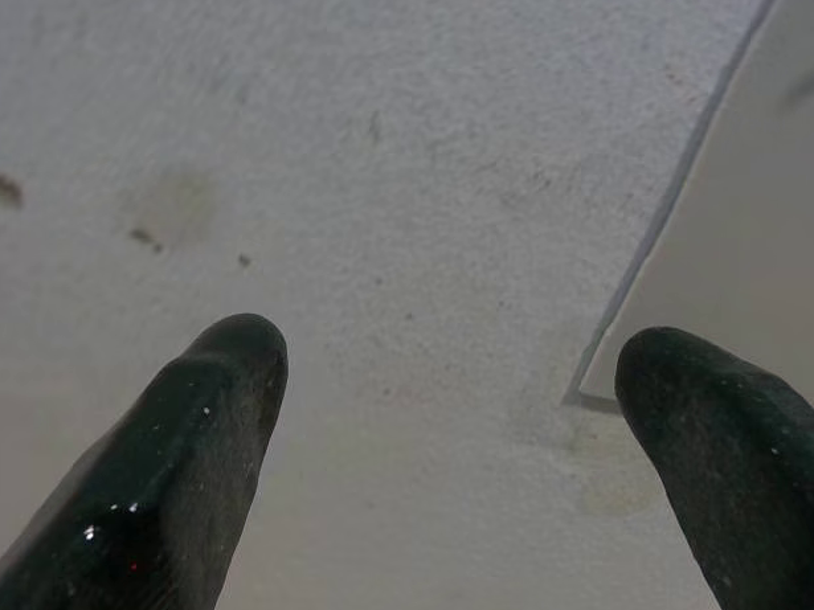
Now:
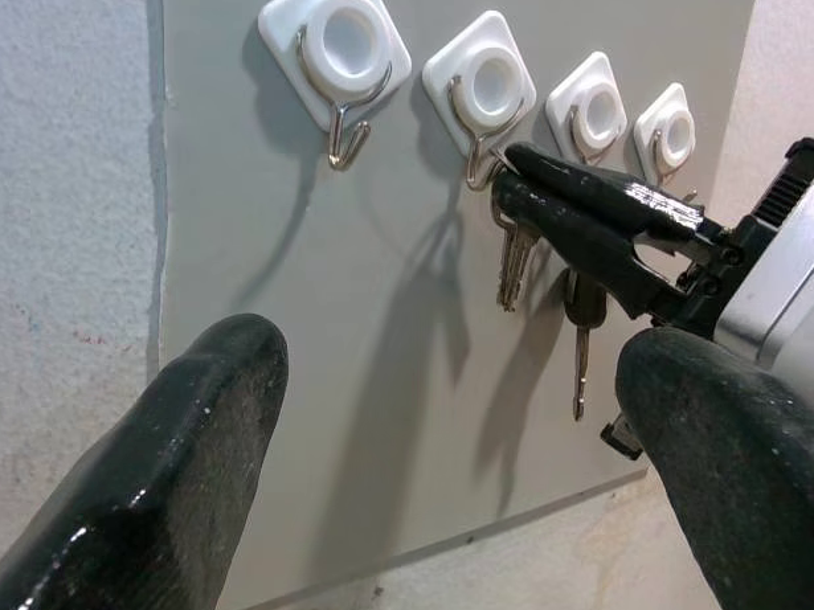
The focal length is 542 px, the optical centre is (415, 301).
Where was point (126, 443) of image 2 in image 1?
on the gripper
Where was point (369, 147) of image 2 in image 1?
out of view
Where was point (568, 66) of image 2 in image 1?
out of view
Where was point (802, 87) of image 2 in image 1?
out of view
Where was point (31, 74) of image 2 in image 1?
out of view
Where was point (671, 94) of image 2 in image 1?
out of view
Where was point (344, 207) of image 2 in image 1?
out of view
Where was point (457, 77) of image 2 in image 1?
out of view
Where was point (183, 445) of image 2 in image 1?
on the gripper
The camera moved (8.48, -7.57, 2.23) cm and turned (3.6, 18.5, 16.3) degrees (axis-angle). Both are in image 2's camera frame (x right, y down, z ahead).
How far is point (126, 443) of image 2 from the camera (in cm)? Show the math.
Same point in image 1: it moves with the camera, so can't triangulate
Depth by eye ≈ 6.0 cm
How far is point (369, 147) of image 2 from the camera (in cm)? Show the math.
Same point in image 1: out of view, so can't triangulate
Depth by eye ≈ 18.9 cm
